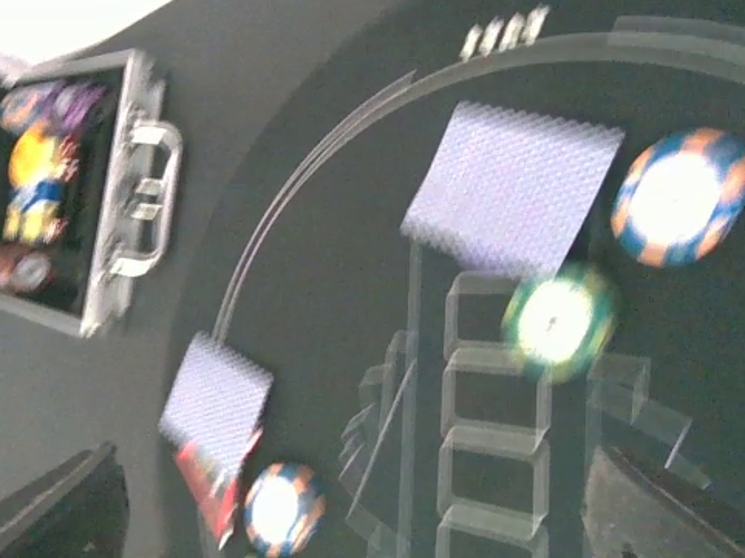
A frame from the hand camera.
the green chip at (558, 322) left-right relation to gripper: right
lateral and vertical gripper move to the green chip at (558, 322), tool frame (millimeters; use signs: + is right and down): (81, 50)
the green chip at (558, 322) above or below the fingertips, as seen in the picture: above
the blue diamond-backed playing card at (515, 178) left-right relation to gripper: right
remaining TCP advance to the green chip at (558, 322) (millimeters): 134
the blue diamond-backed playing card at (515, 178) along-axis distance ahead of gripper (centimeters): 19.1
